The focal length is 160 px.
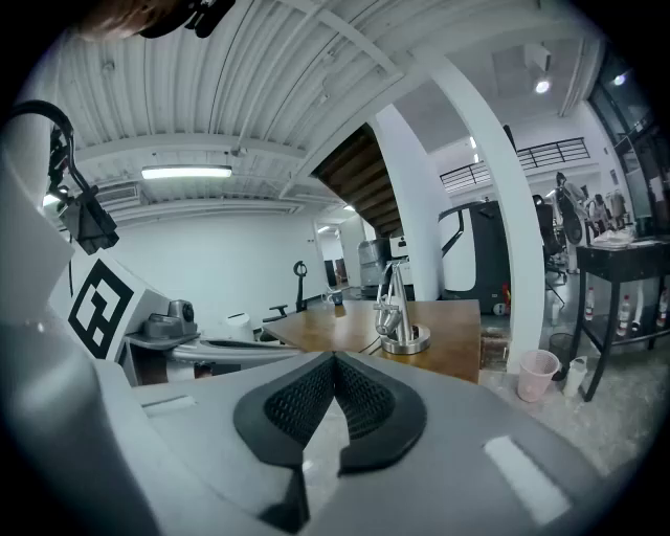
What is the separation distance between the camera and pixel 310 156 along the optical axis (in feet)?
6.306

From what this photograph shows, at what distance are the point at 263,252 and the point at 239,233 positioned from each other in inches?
25.34

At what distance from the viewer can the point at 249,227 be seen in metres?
3.087

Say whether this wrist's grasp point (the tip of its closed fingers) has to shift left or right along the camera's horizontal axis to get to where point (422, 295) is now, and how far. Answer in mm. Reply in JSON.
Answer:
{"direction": "right", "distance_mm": 848}

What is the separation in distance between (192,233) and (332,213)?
347.6 centimetres

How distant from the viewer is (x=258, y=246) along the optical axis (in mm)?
3164

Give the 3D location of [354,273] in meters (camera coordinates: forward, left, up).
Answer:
(4.331, -0.526, -0.096)

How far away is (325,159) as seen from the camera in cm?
227.3

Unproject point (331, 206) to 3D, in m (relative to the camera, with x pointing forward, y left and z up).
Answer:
(4.027, 0.107, 1.695)

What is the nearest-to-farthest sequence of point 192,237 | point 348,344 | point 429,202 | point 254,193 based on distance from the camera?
point 348,344
point 429,202
point 192,237
point 254,193

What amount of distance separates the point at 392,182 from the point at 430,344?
5.075 ft

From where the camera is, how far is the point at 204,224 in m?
2.519

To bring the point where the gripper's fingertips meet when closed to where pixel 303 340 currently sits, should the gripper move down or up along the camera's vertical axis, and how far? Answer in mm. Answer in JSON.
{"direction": "down", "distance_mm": 236}

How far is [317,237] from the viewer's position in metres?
4.053

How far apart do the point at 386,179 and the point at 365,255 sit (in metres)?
1.359

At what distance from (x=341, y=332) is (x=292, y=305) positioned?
10.134 feet

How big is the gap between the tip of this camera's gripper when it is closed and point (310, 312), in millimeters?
977

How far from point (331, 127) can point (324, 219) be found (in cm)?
272.7

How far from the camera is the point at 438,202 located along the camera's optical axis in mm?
2295

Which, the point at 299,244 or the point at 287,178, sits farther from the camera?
the point at 299,244

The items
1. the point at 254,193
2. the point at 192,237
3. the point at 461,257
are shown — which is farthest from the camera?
the point at 254,193

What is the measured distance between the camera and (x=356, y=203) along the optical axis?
295.7cm

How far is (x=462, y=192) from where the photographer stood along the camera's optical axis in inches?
174.01

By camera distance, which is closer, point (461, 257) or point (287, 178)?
point (461, 257)

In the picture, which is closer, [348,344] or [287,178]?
[348,344]

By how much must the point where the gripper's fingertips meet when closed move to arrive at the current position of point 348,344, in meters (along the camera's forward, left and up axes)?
(0.398, -0.050, -0.200)

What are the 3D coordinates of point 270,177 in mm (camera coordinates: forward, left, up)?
(2449, 1148, 1650)
